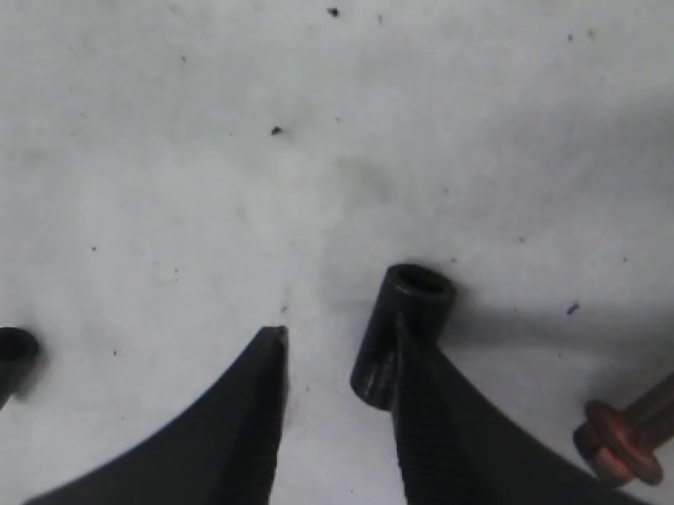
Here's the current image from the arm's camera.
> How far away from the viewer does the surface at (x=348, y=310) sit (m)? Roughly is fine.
0.14 m
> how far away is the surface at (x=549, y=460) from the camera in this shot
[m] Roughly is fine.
0.07 m
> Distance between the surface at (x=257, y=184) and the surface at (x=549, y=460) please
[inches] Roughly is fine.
4 in
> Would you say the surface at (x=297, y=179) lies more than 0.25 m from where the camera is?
No
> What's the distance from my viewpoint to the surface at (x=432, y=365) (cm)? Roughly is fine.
10 cm
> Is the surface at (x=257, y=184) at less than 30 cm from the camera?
Yes
